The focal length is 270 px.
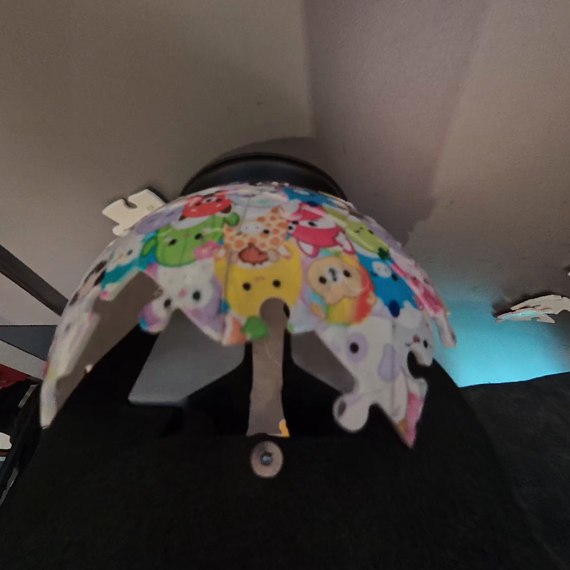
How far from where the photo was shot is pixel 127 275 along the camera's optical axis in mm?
59

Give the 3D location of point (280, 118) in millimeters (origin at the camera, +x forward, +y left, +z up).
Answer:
(97, 2, 62)

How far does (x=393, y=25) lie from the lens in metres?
0.08

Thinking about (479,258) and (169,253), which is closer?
(169,253)

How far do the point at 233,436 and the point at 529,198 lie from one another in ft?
0.54

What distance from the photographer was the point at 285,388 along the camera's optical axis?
0.07 meters

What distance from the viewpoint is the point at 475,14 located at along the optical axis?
76mm

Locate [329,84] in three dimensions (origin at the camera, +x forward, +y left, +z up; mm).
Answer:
(89, -15, 68)

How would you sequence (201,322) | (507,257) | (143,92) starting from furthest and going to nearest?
(507,257) > (143,92) > (201,322)

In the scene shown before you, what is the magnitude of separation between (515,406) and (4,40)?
1.291 feet

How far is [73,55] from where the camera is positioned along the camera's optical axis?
78 mm

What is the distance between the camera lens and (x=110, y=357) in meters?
0.07

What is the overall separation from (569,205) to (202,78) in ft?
0.58

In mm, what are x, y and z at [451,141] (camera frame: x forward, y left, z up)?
(108, -65, 57)

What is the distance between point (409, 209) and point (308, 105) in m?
0.07

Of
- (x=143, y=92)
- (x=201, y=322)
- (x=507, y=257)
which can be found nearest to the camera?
(x=201, y=322)

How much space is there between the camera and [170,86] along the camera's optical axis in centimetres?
8.7

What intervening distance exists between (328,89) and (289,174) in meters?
0.03

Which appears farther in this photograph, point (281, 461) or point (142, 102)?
point (142, 102)

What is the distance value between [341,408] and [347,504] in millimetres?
17

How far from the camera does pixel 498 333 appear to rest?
10.52 inches

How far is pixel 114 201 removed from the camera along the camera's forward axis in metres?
0.12
